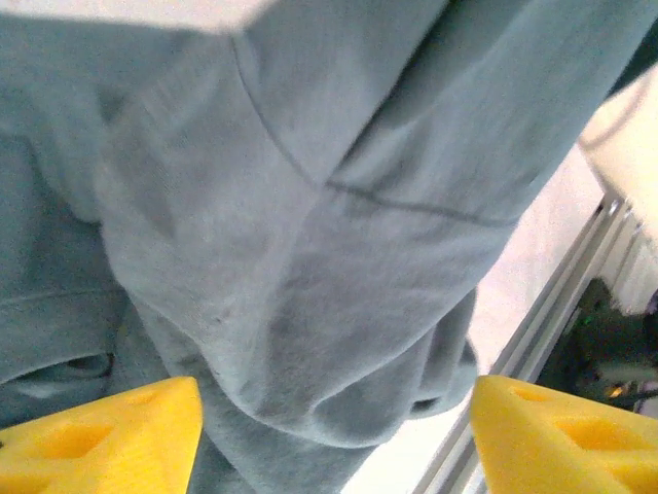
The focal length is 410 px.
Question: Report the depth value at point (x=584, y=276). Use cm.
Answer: Close to 45.4 cm.

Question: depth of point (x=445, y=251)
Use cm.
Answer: It's roughly 15.6 cm from the lens.

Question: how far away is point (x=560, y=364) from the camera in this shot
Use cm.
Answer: 37.8 cm.

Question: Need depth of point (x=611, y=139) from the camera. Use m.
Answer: Somewhere near 0.576 m.

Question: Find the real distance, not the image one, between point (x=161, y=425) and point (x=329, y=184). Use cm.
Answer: Approximately 9.6 cm.

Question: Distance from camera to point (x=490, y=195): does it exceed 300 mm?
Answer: No.

